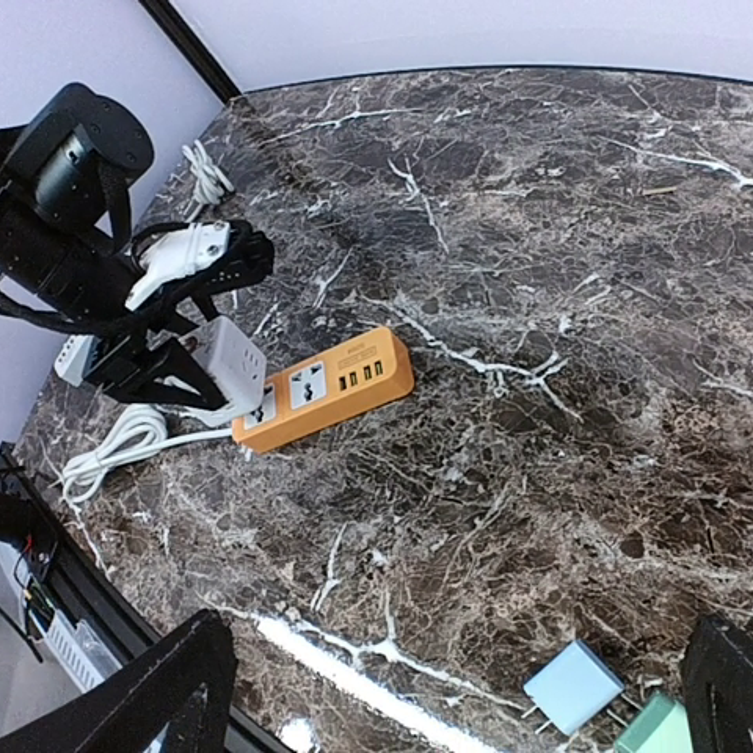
Operator: To hide the blue block seen at (573, 689), which half of the photo should you cover, the right or left?
Robot: right
Operator: A point one quarter of the way from the blue block seen at (573, 689) toward the orange power strip lies on which side of the blue block seen at (573, 689), left or right?
Robot: left
Operator: Suppose the image is mirrored top-to-bottom; is the blue block seen at (573, 689) then positioned lower in it than the orange power strip?
Robot: no
Operator: If a level laser beam moves downward across the image from its top, which of the blue block seen at (573, 689) or the orange power strip does it cross first?
Robot: the orange power strip
